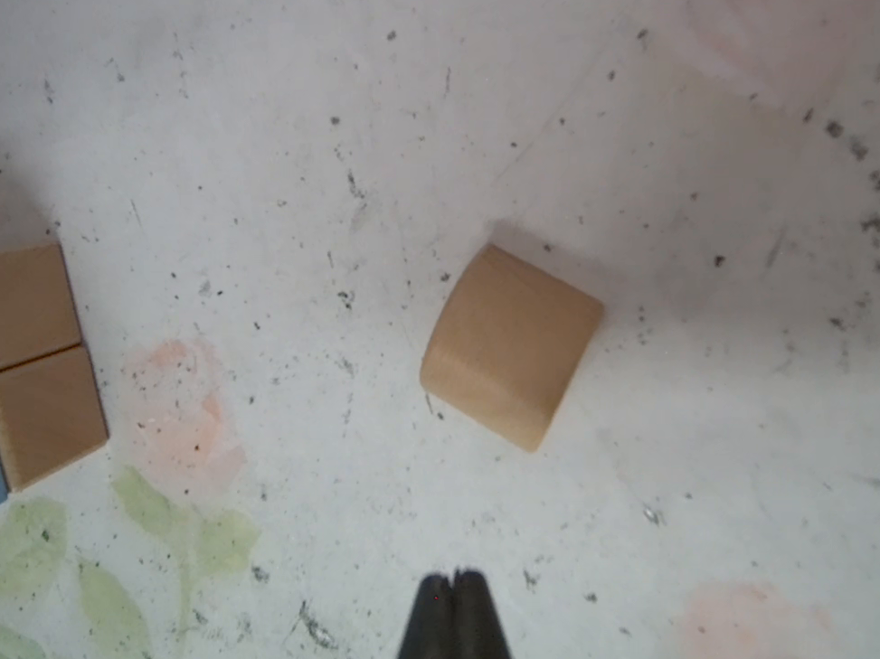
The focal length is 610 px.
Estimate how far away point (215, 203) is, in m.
0.161
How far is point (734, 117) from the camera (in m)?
0.117
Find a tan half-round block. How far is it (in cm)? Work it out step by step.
Position in the image: (513, 332)
Opposite edges: (471, 416), (544, 272)
Apparent size = sqrt((544 - 471)**2 + (416 - 272)**2) = 161 px
Physical size ~ 3.2 cm
Distance = focal length * physical size / apparent size = 610 * 3.2 / 161 = 12.1 cm
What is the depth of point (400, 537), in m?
0.158
